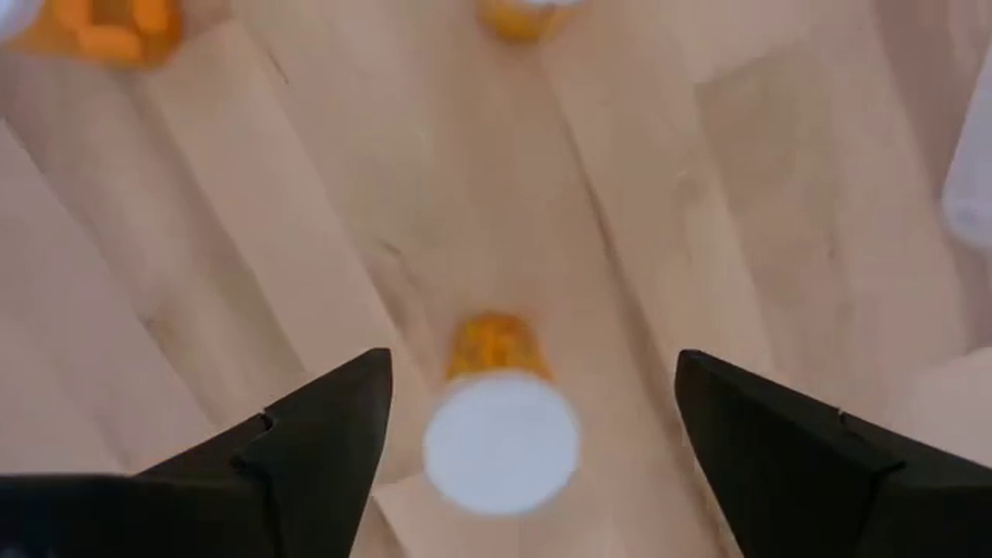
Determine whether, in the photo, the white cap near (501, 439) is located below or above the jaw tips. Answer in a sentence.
In the photo, the white cap near (501, 439) is below the jaw tips.
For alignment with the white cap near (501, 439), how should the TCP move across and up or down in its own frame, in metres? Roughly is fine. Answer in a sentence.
Move the gripper 0.01 m left and 0.04 m down.
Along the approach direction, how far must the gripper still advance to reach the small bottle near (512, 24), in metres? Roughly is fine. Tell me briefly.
Something like 0.10 m.
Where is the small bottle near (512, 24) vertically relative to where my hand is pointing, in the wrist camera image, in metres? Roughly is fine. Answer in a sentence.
Offset is 0.08 m up.
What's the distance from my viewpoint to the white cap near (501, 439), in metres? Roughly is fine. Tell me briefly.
0.15 m.
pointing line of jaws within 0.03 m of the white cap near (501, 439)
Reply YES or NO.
NO.
